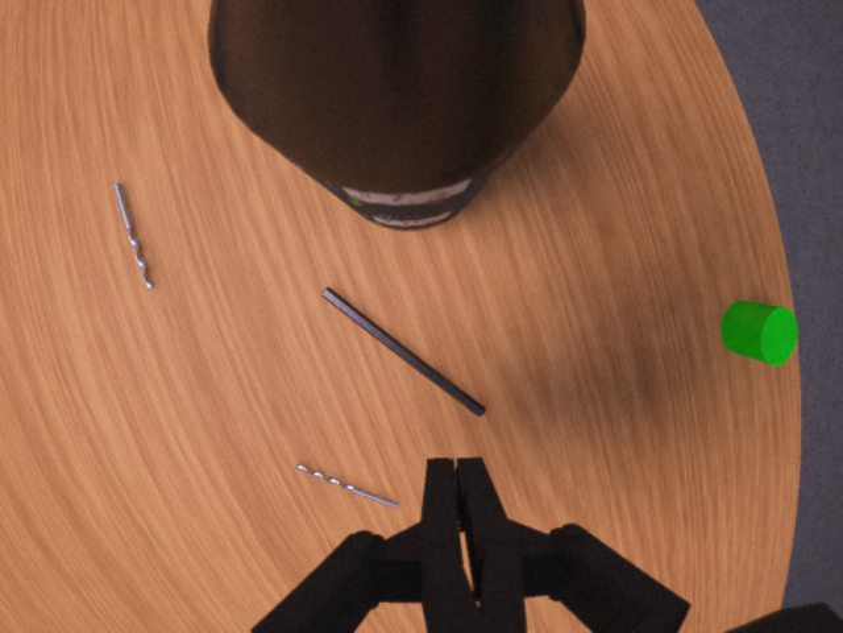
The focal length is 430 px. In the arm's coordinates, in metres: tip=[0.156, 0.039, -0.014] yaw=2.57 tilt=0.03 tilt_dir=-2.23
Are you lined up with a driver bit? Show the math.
Driver bit: at (403, 352)
Going straight down, the gripper lands at: (443, 409)
Gap right in the picture ≈ -0.017 m
Gap up in the picture ≈ 0.026 m
Picture right, in the arm's axes = (cos(yaw), sin(yaw)) = (cos(2.57), sin(2.57)) = (-0.841, 0.541)
Picture up, in the arm's axes = (-sin(yaw), cos(yaw)) = (-0.541, -0.841)
Move = gap right × picture right + gap up × picture up = -0.017 × (-0.841, 0.541) + 0.026 × (-0.541, -0.841) = (0.000, -0.031) m
Goal = tip + move = (0.156, 0.039) + (0.000, -0.031) = (0.156, 0.008) m
Length of the move = √(0.000² + (-0.031)²) = 0.031 m
Lined up (within 0.02 m)? 0.031 ≥ 0.02, so no
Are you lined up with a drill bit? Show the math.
Drill bit: at (351, 488)
Going straight down, the gripper lands at: (443, 409)
Gap right in the picture ≈ -0.042 m
Gap up in the picture ≈ -0.039 m
Picture right, in the arm's axes = (cos(yaw), sin(yaw)) = (cos(2.57), sin(2.57)) = (-0.841, 0.541)
Picture up, in the arm's axes = (-sin(yaw), cos(yaw)) = (-0.541, -0.841)
Move = gap right × picture right + gap up × picture up = -0.042 × (-0.841, 0.541) + (-0.039) × (-0.541, -0.841) = (0.056, 0.010) m
Goal = tip + move = (0.156, 0.039) + (0.056, 0.010) = (0.212, 0.049) m
Length of the move = √(0.056² + 0.010²) = 0.057 m
Lined up (within 0.02 m)? 0.057 ≥ 0.02, so no
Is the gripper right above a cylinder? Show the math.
Cylinder: at (760, 331)
Going straight down, the gripper lands at: (443, 409)
Gap right in the picture ≈ 0.138 m
Gap up in the picture ≈ 0.037 m
Picture right, in the arm's axes = (cos(yaw), sin(yaw)) = (cos(2.57), sin(2.57)) = (-0.841, 0.541)
Picture up, in the arm's axes = (-sin(yaw), cos(yaw)) = (-0.541, -0.841)
Move = gap right × picture right + gap up × picture up = 0.138 × (-0.841, 0.541) + 0.037 × (-0.541, -0.841) = (-0.136, 0.044) m
Goal = tip + move = (0.156, 0.039) + (-0.136, 0.044) = (0.020, 0.083) m
Length of the move = √((-0.136)² + 0.044²) = 0.143 m
Lined up (within 0.02 m)? 0.143 ≥ 0.02, so no
